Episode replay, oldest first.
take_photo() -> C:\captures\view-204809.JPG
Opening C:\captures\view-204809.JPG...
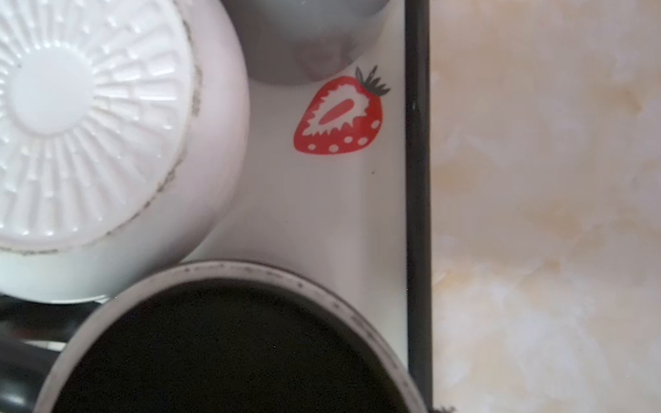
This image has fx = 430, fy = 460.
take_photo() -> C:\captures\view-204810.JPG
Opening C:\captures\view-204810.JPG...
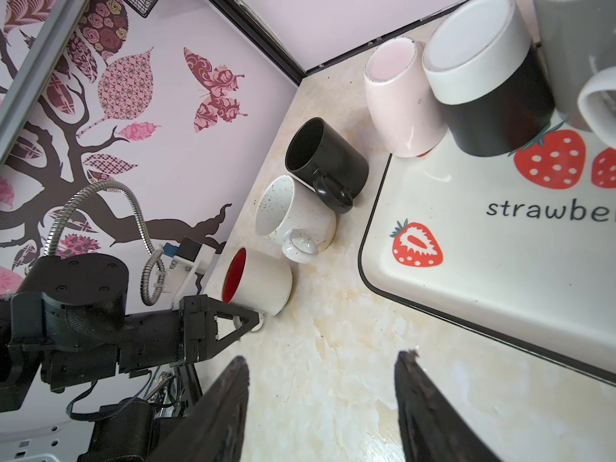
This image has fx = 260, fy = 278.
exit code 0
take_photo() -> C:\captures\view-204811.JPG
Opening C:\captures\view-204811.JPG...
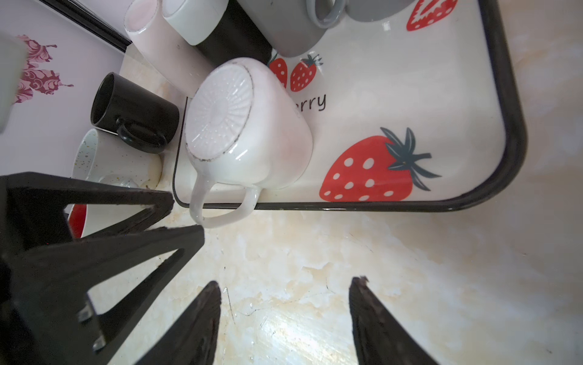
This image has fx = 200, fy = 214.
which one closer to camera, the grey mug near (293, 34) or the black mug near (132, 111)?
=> grey mug
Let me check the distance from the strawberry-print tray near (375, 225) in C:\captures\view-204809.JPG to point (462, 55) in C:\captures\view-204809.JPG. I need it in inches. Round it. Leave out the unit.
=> 3
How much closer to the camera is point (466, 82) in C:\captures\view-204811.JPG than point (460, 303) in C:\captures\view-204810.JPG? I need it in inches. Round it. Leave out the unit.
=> 3
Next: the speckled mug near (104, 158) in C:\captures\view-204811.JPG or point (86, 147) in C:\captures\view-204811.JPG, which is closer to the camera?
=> speckled mug near (104, 158) in C:\captures\view-204811.JPG
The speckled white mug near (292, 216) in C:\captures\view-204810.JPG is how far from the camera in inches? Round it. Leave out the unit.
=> 13
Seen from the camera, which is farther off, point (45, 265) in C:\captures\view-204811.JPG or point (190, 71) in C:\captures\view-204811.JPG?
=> point (190, 71) in C:\captures\view-204811.JPG
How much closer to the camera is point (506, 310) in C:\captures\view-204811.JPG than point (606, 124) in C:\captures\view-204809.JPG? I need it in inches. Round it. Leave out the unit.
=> 4
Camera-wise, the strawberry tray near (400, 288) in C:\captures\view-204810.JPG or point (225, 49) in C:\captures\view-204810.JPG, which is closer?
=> strawberry tray near (400, 288) in C:\captures\view-204810.JPG
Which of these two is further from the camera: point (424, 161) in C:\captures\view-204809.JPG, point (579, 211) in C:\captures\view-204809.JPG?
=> point (579, 211) in C:\captures\view-204809.JPG
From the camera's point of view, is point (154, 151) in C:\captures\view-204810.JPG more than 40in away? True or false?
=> false
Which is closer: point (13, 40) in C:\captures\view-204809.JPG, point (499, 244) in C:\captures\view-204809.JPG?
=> point (13, 40) in C:\captures\view-204809.JPG
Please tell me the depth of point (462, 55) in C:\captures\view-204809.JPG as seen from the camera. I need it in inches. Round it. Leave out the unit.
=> 8
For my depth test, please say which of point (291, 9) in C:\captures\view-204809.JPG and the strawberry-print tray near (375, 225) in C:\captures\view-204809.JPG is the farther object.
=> strawberry-print tray near (375, 225) in C:\captures\view-204809.JPG
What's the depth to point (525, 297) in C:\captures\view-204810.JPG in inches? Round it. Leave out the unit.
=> 8
